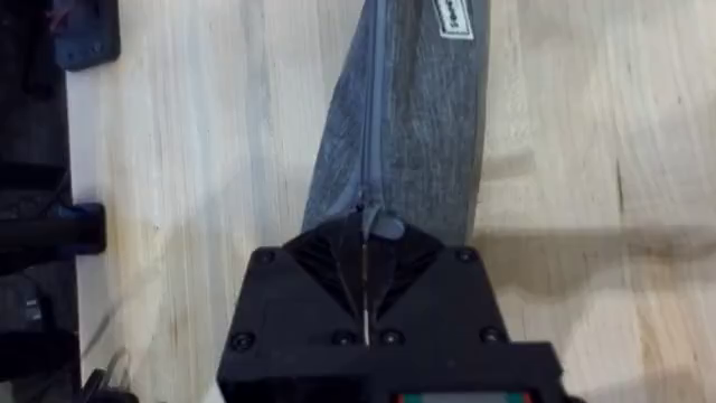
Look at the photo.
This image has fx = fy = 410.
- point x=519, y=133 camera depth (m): 0.256
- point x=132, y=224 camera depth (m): 0.362
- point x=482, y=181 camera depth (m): 0.263
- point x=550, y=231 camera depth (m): 0.249
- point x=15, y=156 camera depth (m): 1.763
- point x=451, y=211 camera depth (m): 0.224
